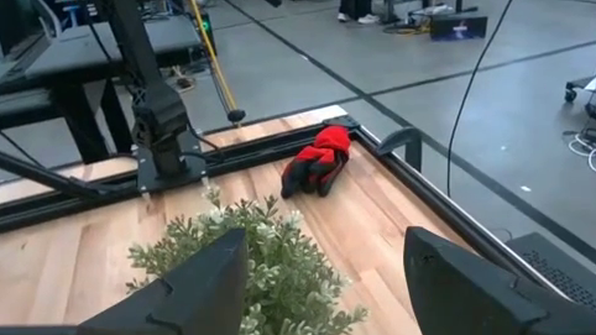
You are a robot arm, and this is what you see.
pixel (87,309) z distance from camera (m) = 0.5
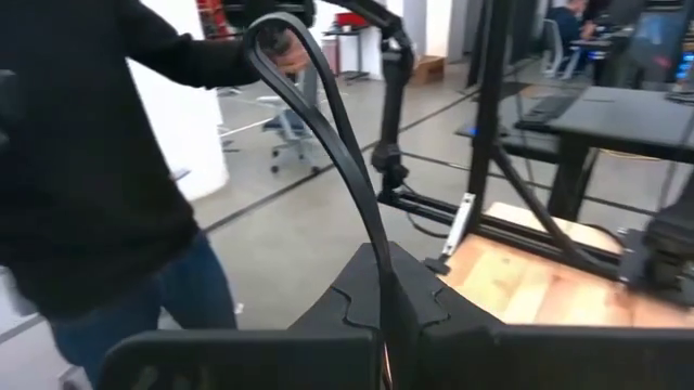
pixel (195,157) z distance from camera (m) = 2.8
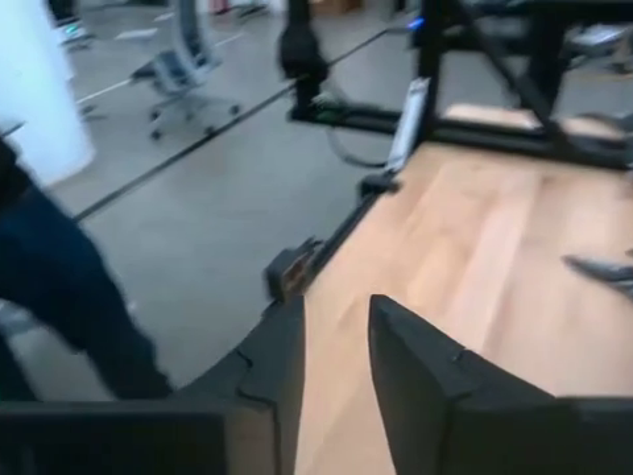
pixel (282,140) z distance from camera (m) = 2.8
